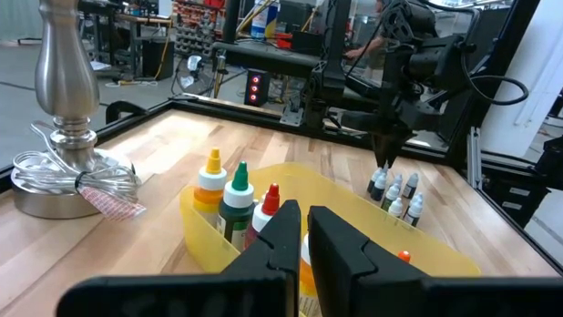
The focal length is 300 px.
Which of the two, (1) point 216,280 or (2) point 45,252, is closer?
(1) point 216,280

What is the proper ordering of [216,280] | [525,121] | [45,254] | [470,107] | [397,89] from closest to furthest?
1. [216,280]
2. [45,254]
3. [397,89]
4. [470,107]
5. [525,121]

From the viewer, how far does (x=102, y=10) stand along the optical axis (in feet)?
11.61

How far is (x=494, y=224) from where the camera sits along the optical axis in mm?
532

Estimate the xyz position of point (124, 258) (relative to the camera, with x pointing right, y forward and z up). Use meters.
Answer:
(-0.176, 0.325, -0.112)

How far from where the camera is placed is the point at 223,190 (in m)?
0.31

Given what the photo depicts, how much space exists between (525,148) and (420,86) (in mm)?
3628

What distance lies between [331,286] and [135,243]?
33.8 cm

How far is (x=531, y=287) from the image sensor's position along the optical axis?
3.5cm

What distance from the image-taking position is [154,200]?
0.43 meters

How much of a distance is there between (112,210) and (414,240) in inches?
13.38

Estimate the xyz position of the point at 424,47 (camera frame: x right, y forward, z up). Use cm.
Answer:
(21.0, 43.4, 16.3)

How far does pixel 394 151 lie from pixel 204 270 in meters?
0.34

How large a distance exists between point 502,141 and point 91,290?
4185 mm

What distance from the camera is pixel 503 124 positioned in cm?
338.5

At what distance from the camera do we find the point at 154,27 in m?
3.79

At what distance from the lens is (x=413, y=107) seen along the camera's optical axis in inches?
17.05

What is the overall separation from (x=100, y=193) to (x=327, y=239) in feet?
1.13

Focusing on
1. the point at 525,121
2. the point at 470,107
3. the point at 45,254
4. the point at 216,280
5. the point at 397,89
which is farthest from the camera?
the point at 525,121

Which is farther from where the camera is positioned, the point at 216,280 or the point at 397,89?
the point at 397,89

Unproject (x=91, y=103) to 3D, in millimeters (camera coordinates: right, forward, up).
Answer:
(-227, 350, 66)

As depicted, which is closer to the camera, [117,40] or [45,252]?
[45,252]

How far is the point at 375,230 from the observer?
342 millimetres
